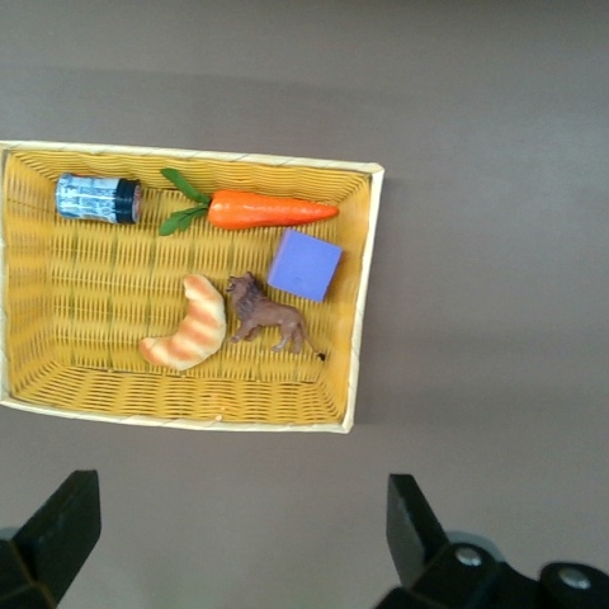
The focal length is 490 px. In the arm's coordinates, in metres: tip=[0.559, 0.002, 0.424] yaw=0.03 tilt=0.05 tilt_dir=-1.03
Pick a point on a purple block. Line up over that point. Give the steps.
Purple block: pixel (305, 263)
Spot straight below the gripper: (259, 305)
Offset right in the image ≈ 0.048 m
Offset up in the image ≈ 0.049 m
Image right, in the arm's axes = (cos(yaw), sin(yaw)) = (cos(0.03), sin(0.03)) = (1.000, 0.030)
Image up, in the arm's axes = (-sin(yaw), cos(yaw)) = (-0.030, 1.000)
Move = offset right × image right + offset up × image up = 0.048 × (1.000, 0.030) + 0.049 × (-0.030, 1.000) = (0.047, 0.050) m
Target = tip + move = (0.559, 0.002) + (0.047, 0.050) = (0.606, 0.052) m
Distance to move = √(0.047² + 0.050²) = 0.069 m
Already lined up (within 0.02 m)? 0.069 ≥ 0.02, so no
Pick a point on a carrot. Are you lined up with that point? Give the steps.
Carrot: pixel (234, 209)
Spot straight below the gripper: (259, 305)
Offset right in the image ≈ -0.026 m
Offset up in the image ≈ 0.106 m
Image right, in the arm's axes = (cos(yaw), sin(yaw)) = (cos(0.03), sin(0.03)) = (1.000, 0.030)
Image up, in the arm's axes = (-sin(yaw), cos(yaw)) = (-0.030, 1.000)
Move = offset right × image right + offset up × image up = -0.026 × (1.000, 0.030) + 0.106 × (-0.030, 1.000) = (-0.029, 0.105) m
Target = tip + move = (0.559, 0.002) + (-0.029, 0.105) = (0.530, 0.107) m
Distance to move = √((-0.029)² + 0.105²) = 0.109 m
Lined up (within 0.02 m)? 0.109 ≥ 0.02, so no
